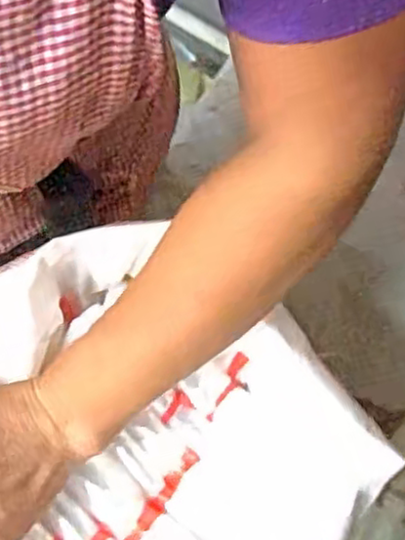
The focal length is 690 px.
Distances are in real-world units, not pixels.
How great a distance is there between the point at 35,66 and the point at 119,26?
1.22 inches

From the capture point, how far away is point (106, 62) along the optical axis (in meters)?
0.24

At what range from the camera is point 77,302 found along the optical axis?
0.48 meters

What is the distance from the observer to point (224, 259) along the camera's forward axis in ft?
1.07

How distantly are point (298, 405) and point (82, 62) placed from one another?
257 mm

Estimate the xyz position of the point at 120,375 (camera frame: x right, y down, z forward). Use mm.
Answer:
(-43, 55, 359)

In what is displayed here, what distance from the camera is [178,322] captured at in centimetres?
34.4

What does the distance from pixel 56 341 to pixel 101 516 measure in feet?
0.39

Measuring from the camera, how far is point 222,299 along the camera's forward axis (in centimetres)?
33.0

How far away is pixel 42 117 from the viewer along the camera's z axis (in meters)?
0.24

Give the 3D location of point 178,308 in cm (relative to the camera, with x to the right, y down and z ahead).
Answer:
(-1.3, 1.9, 34.5)

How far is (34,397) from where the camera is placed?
371 mm

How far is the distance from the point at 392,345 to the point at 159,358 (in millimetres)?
376

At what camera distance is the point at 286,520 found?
39.3 cm

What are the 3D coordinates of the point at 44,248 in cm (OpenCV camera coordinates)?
(-9.6, -1.3, 41.0)

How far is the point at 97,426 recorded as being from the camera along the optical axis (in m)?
0.36
